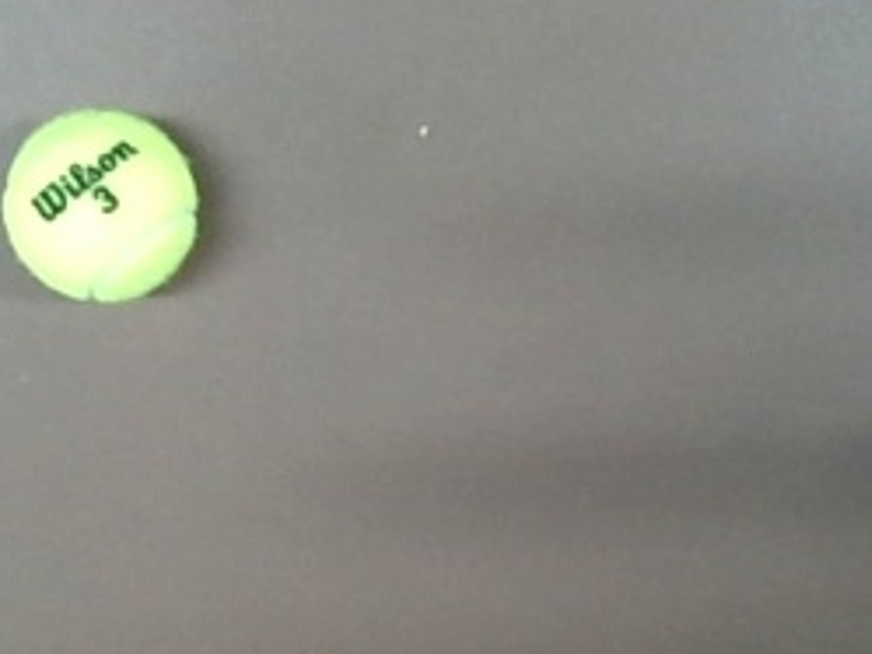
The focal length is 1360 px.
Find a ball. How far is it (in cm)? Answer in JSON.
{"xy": [96, 208], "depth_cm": 46.2}
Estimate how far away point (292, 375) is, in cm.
54.0
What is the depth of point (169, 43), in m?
0.51
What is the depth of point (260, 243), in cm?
52.7
